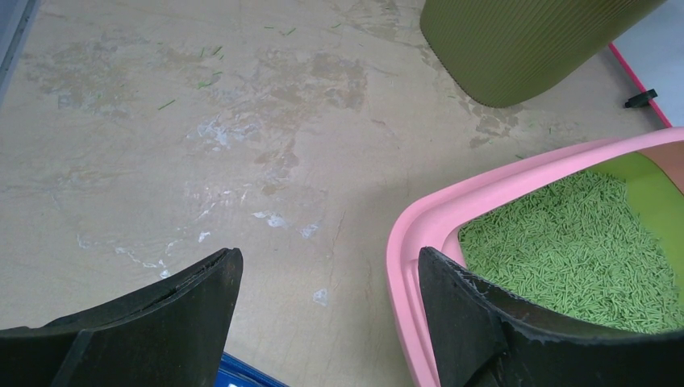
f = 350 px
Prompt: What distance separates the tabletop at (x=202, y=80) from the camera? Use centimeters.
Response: Approximately 40.8cm.

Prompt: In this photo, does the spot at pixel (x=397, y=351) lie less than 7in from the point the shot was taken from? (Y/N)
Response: N

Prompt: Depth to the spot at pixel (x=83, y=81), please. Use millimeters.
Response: Somewhere near 382mm.

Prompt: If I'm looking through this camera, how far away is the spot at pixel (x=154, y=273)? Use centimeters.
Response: Roughly 32.8cm from the viewpoint.

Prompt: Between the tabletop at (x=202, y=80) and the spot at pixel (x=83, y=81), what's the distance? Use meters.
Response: It's about 0.125m.

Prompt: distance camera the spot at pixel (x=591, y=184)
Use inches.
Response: Somewhere near 16.0in.

